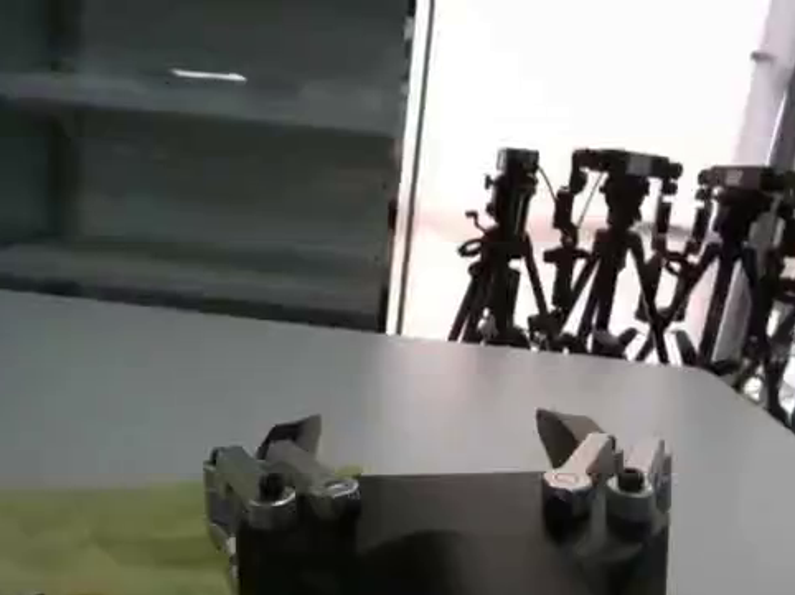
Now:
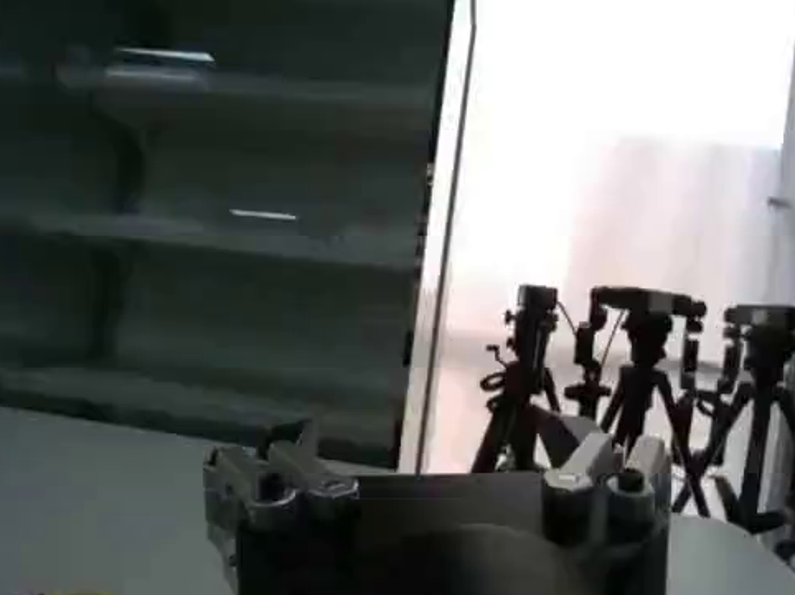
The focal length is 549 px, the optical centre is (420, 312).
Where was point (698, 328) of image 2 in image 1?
[673, 190]
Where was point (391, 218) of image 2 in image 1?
[359, 77]
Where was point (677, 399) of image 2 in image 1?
[647, 260]
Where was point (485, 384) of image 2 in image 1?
[463, 251]
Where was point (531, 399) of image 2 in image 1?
[511, 263]
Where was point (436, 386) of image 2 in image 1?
[412, 253]
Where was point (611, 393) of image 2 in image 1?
[586, 255]
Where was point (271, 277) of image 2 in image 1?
[235, 143]
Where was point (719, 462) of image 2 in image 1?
[680, 318]
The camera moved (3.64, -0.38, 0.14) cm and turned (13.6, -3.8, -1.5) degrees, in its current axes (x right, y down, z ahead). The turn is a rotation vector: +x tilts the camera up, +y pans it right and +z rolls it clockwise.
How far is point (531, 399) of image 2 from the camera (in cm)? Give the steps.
Same point in image 1: (511, 263)
Lens distortion: small
Without the rotation = (511, 263) rotated by (-13.6, 3.8, 1.5) degrees = (549, 397)
Parallax in x = 549 - 531 = 18 px
Pixels from centre = 549 - 420 = 129 px
Depth = (focal length * move right - pixels from centre * move ahead) / parallax = (549 * 3.64 - 129 * 0.14) / 18 = (1998.36 - 18.06) / 18 = 1980.3 / 18 = 110.0 cm
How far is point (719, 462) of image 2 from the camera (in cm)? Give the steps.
Same point in image 1: (680, 318)
Lens distortion: small
Without the rotation = (680, 318) rotated by (-13.6, 3.8, 1.5) degrees = (734, 462)
Parallax in x = 734 - 719 = 15 px
Pixels from centre = 734 - 420 = 314 px
Depth = (focal length * move right - pixels from centre * move ahead) / parallax = (549 * 3.64 - 314 * 0.14) / 15 = (1998.36 - 43.96) / 15 = 1954.4 / 15 = 130.3 cm
